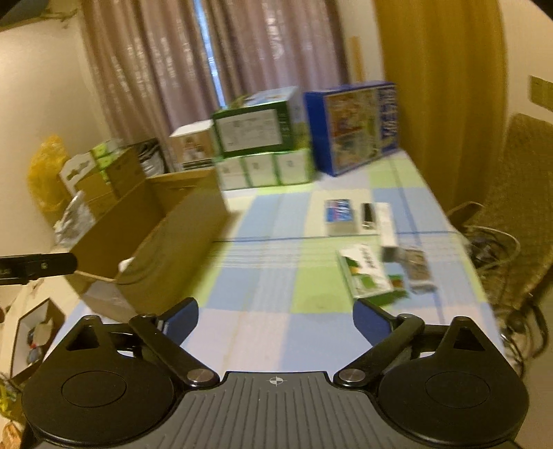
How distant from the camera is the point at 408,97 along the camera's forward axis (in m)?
0.663

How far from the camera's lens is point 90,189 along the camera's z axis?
3.729ft

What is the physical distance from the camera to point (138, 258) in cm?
34.1

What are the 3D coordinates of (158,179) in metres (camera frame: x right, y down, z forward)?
(-0.295, -0.151, 0.594)

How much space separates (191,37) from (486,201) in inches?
72.27

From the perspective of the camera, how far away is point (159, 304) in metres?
0.382

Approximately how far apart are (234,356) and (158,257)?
194 millimetres

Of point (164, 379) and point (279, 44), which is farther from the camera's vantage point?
point (279, 44)

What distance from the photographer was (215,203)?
21.54 inches

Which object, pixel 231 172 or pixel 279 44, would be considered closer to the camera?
pixel 231 172

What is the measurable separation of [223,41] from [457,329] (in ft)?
5.710

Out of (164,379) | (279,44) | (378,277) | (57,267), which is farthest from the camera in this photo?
(279,44)

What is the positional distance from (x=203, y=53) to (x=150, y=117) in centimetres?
60.9

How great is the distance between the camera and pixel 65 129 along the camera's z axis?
132.9 cm

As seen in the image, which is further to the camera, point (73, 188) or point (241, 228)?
point (73, 188)

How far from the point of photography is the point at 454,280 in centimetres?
34.7

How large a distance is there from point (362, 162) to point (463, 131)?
1.488 feet

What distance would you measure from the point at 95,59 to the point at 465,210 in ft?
8.532

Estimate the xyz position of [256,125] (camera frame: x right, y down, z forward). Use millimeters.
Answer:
(-46, -280, 595)

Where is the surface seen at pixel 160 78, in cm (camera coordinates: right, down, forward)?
(-79.2, -110.7, 139.8)

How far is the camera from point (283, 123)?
22.91 inches

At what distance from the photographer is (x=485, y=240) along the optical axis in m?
0.741

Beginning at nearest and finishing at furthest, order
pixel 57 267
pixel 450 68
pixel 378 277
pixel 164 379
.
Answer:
pixel 164 379 → pixel 57 267 → pixel 378 277 → pixel 450 68
